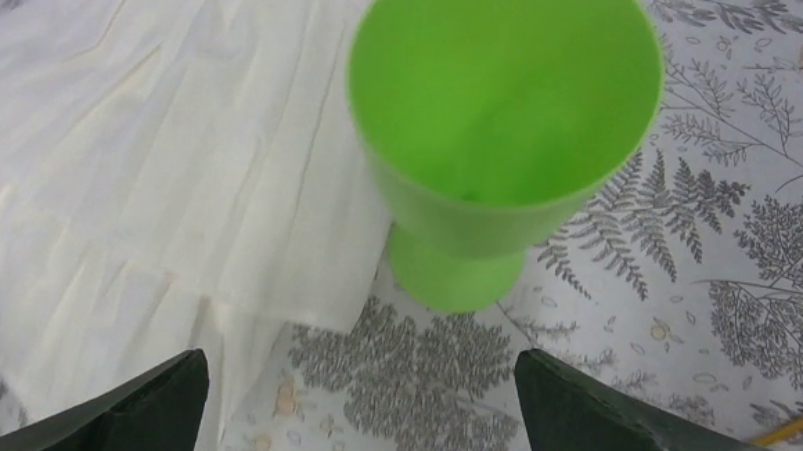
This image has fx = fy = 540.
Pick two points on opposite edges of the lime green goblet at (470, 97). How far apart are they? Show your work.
Physical size: about 7.9 cm
Endpoints: (370, 8), (585, 200)
Apparent size = sqrt((585 - 370)^2 + (200 - 8)^2) = 288 px
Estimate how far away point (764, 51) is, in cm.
31.5
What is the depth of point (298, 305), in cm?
28.5
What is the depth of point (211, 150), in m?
0.275
